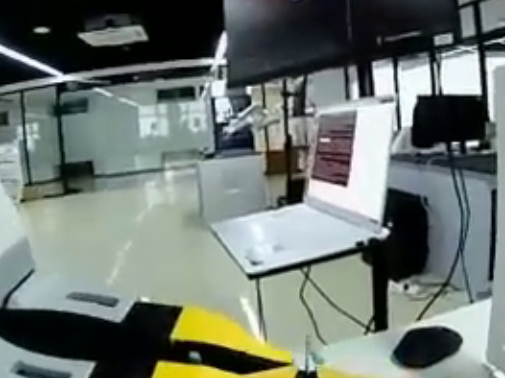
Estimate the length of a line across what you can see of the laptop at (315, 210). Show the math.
True size ≈ 34.5 cm
Opposite edges: (254, 275), (394, 128)
Size in pixels = sqrt((394 - 254)^2 + (275 - 128)^2) = 203 px
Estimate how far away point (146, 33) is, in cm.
494.8
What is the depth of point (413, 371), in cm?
46.6
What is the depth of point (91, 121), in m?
5.27
